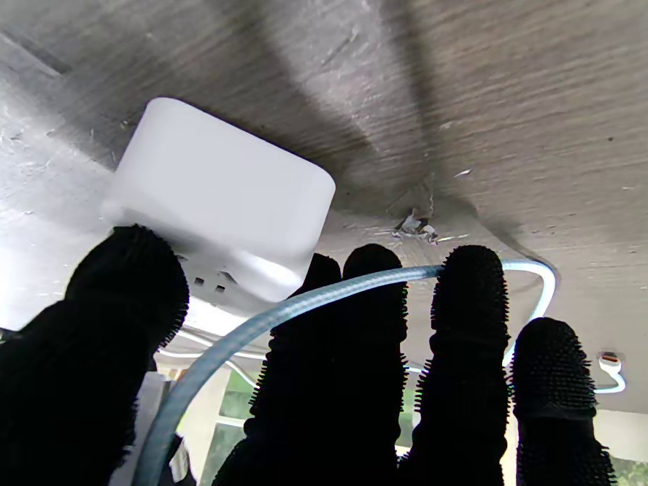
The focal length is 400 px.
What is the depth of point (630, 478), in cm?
40.3
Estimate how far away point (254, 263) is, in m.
0.09
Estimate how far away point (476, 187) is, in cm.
10.1
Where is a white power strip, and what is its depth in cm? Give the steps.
Position in the image: (220, 193)
Opposite edges: (119, 164), (311, 255)
Span in pixels = sqrt((311 - 119)^2 + (255 - 164)^2) = 212 px
True span ≈ 4.4 cm
Distance from the camera = focal length * true span / span in pixels = 400 * 4.4 / 212 = 8.3 cm
